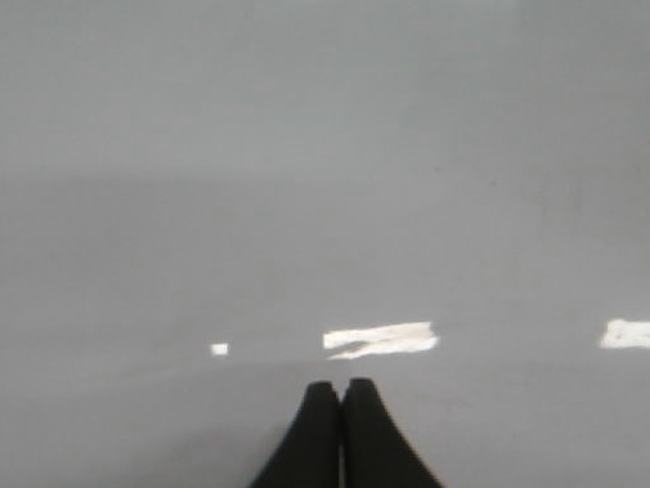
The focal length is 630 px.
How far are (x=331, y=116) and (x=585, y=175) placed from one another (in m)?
0.063

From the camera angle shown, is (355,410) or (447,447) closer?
(355,410)

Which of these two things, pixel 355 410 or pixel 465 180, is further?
pixel 465 180

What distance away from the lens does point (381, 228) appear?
14.8 cm

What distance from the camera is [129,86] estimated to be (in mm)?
147

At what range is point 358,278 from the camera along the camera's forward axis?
147mm

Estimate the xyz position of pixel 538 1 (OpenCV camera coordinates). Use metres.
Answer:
(0.052, -0.059, 0.153)

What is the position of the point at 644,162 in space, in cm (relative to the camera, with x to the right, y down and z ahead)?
(7.7, -2.0, 15.2)

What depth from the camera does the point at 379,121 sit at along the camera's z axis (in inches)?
5.89

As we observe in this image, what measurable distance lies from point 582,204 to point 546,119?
0.073ft

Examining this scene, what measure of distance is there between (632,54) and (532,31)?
0.025m

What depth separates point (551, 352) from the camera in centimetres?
14.9

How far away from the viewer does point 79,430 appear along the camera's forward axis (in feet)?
0.465

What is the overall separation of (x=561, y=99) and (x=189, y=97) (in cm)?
8.9

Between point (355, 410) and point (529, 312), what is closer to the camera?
point (355, 410)

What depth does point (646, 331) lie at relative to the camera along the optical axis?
15.0 centimetres

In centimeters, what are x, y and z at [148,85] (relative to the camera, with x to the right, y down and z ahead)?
(-4.0, -3.6, 14.7)

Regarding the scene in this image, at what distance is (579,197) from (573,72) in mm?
30

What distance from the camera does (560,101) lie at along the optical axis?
0.152m

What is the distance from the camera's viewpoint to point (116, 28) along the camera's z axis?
148 mm
